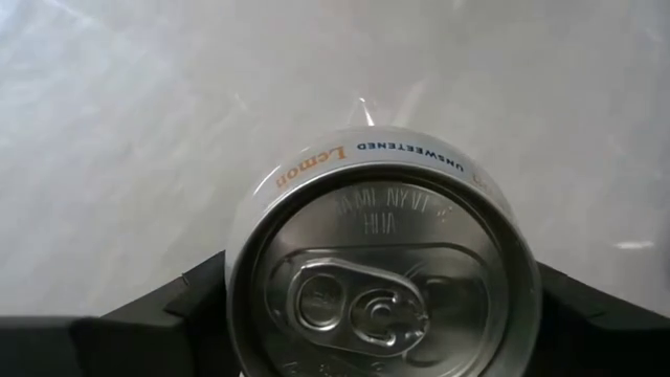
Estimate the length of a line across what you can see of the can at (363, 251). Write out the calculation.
Physical span ≈ 6.4 cm
Edges: (226, 251), (530, 251)
Apparent span = 530 − 226 = 304 px
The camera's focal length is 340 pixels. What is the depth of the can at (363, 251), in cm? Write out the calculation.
Depth = focal length × physical span ÷ apparent span = 340 × 6.4 ÷ 304 = 7.2 cm
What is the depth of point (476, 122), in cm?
20.8
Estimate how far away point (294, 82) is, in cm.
19.7
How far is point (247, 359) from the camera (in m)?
0.07
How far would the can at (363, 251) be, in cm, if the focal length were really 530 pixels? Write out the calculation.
Depth = focal length × physical span ÷ apparent span = 530 × 6.4 ÷ 304 = 11.2 cm
